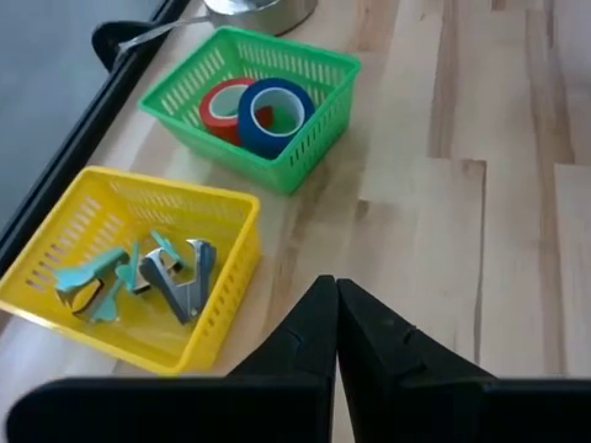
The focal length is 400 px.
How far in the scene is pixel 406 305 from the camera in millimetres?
251

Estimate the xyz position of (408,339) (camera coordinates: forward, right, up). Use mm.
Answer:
(70, 20, -21)

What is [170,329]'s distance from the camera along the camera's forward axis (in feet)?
0.927

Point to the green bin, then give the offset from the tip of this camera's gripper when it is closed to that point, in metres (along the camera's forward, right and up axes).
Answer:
(320, 74), offset (0.212, 0.009, 0.139)

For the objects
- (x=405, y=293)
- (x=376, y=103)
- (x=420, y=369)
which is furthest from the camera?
(x=376, y=103)

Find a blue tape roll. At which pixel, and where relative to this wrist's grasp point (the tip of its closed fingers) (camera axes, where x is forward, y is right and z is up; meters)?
[270,113], offset (0.227, -0.032, 0.111)

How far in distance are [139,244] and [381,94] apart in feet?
0.806

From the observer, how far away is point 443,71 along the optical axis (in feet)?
1.160

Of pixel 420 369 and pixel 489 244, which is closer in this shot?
pixel 420 369

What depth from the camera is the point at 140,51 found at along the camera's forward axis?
477 millimetres

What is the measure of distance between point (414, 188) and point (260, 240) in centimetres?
12.1

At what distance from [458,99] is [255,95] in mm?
169

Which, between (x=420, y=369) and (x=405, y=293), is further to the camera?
(x=405, y=293)

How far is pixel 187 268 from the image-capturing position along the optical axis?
0.301 meters

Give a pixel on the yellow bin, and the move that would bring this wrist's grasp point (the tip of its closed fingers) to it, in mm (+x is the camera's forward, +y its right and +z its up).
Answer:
[86, 240], offset (205, -176, 5)

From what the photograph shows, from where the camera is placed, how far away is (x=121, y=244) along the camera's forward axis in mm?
336

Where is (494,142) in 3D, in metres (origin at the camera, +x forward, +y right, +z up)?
(0.301, 0.151, 0.060)

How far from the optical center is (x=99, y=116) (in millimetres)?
432

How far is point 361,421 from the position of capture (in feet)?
0.256

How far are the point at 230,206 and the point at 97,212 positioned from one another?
126mm
